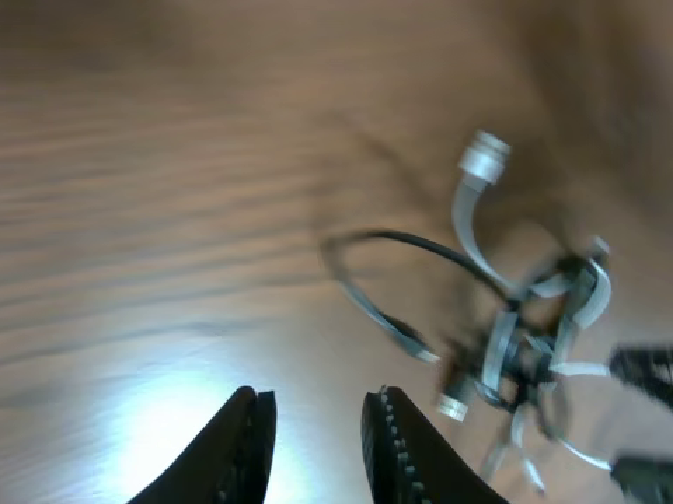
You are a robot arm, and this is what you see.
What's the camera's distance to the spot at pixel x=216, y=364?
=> It's 23.0 centimetres away.
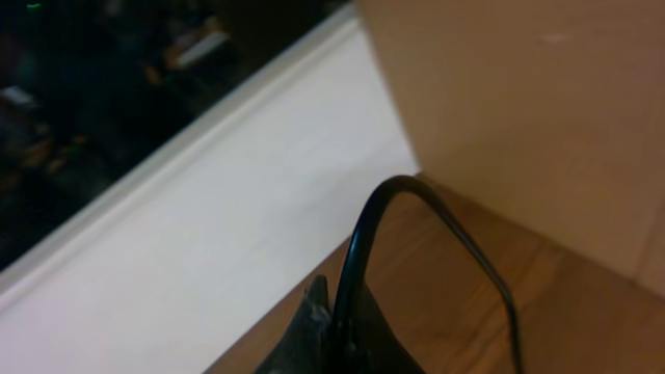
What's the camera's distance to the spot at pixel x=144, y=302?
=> It's 53.8 centimetres away.
